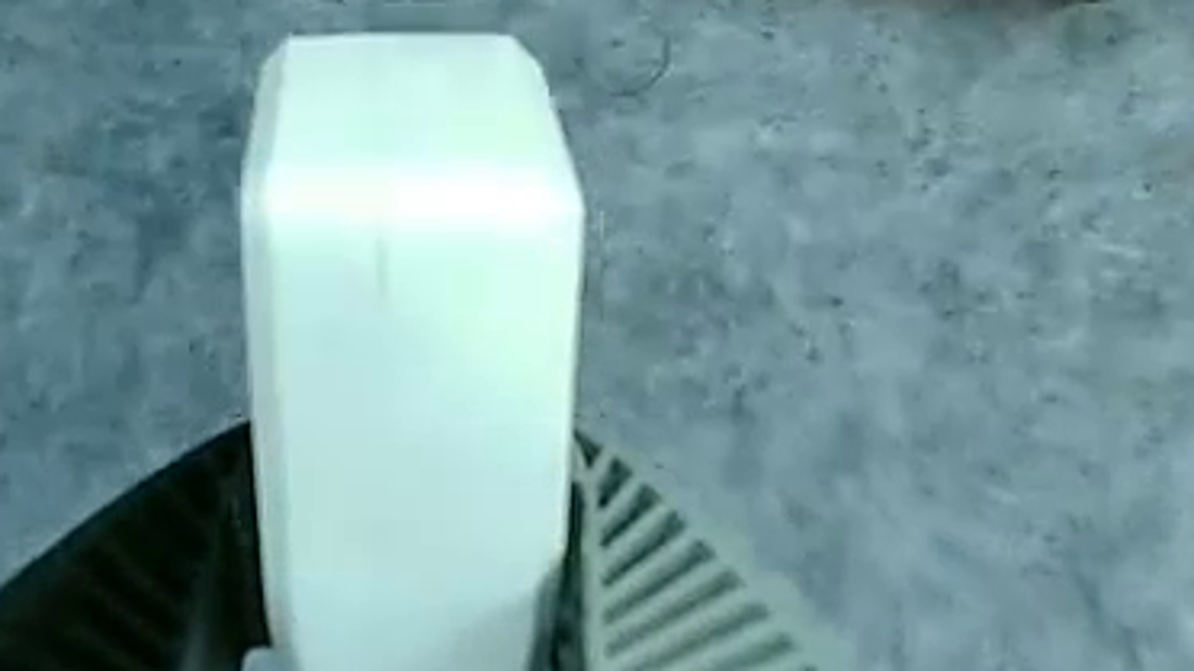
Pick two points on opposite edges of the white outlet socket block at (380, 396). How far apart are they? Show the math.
True size ≈ 2.3 cm
Edge pixels: (251, 396), (572, 396)
Apparent size = 572 - 251 = 321 px
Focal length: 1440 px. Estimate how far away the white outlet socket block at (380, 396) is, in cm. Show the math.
Depth = focal length * true size / apparent size = 1440 * 2.3 / 321 = 10.3 cm
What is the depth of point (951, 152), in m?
0.158
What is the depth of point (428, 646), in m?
0.114
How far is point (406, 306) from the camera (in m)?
0.099
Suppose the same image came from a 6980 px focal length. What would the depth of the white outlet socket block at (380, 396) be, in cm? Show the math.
Depth = focal length * true size / apparent size = 6980 * 2.3 / 321 = 50.0 cm
